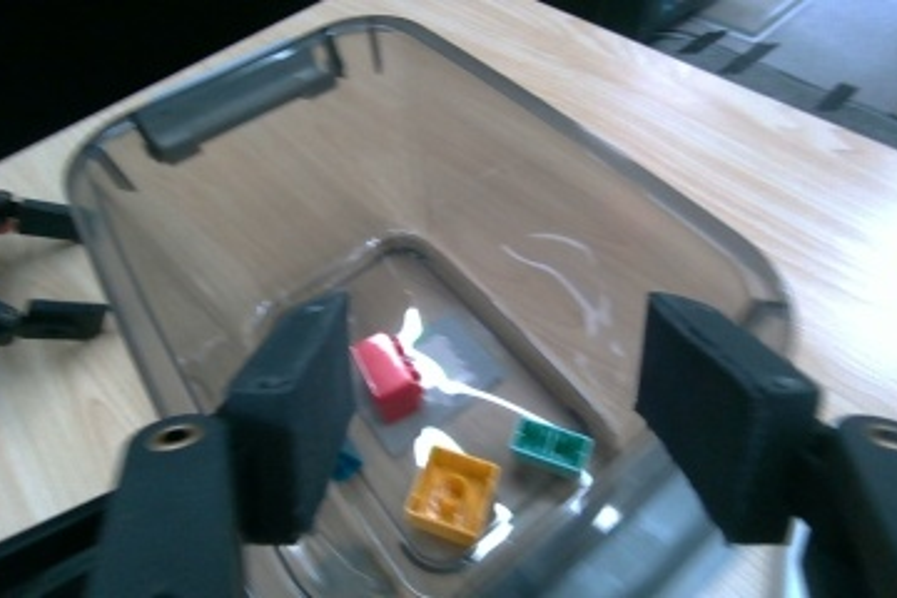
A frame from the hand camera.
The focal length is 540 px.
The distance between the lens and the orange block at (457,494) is 23 cm.
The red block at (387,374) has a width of 2 cm.
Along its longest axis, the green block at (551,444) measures 3 cm.
